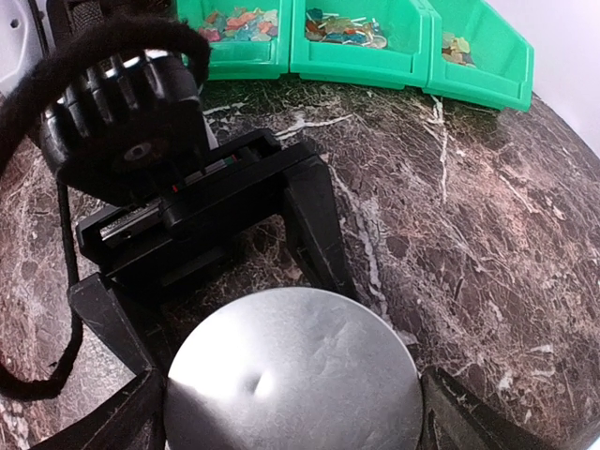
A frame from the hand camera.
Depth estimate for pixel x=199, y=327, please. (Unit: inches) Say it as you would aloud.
Four inches
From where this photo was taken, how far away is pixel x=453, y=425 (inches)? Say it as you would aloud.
Three inches
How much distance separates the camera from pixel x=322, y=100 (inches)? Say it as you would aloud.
Eleven inches
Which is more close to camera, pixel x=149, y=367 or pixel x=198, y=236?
Pixel x=149, y=367
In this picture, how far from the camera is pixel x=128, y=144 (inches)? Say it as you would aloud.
Three inches
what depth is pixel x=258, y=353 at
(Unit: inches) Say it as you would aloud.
Four inches
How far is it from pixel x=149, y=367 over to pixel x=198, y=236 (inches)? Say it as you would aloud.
Two inches
